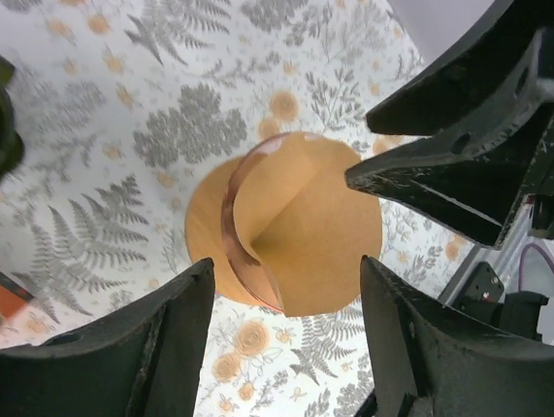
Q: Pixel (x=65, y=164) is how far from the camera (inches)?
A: 14.9 inches, roughly.
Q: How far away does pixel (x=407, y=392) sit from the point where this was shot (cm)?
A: 8.8 centimetres or so.
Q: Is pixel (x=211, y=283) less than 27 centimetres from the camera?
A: Yes
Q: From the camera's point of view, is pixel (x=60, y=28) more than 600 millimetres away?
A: No
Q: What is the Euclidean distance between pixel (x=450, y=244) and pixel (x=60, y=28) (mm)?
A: I get 583 millimetres.
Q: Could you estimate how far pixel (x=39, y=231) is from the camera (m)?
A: I'd say 0.362 metres.
